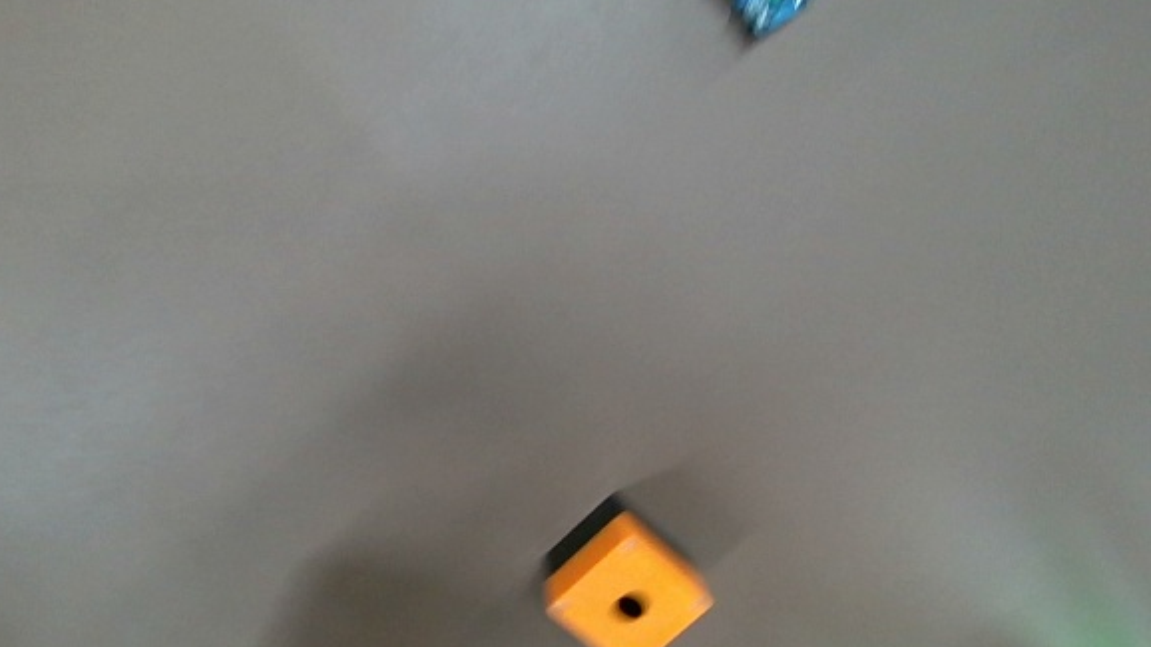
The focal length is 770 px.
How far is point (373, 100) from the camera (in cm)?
45.0
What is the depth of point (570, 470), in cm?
53.3
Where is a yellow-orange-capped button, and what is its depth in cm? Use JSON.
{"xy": [622, 590], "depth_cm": 49.2}
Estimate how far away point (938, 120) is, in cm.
46.3
